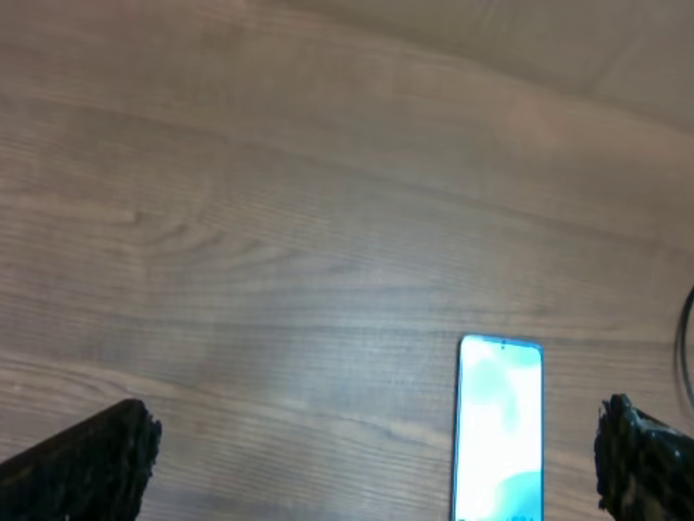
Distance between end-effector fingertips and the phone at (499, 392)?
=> around 32.1 cm
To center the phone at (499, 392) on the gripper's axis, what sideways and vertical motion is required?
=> right by 9.8 cm and down by 19.9 cm
